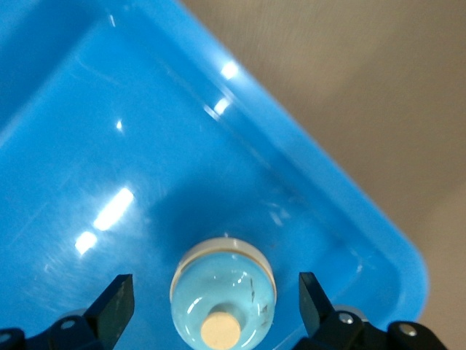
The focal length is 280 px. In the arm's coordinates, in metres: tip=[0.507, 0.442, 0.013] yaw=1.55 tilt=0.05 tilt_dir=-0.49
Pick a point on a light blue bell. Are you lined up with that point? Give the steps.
Light blue bell: pixel (223, 291)
Spot straight below the gripper: (215, 278)
Error right in the image ≈ 0.005 m
Error up in the image ≈ 0.003 m
Image right, in the arm's axes = (cos(yaw), sin(yaw)) = (cos(1.55), sin(1.55)) = (0.021, 1.000)
Image up, in the arm's axes = (-sin(yaw), cos(yaw)) = (-1.000, 0.021)
Move = error right × image right + error up × image up = 0.005 × (0.021, 1.000) + 0.003 × (-1.000, 0.021) = (-0.003, 0.005) m
Goal = tip + move = (0.507, 0.442) + (-0.003, 0.005) = (0.504, 0.447) m
Length of the move = √((-0.003)² + 0.005²) = 0.006 m
Lined up (within 0.02 m)? 0.006 < 0.02, so yes
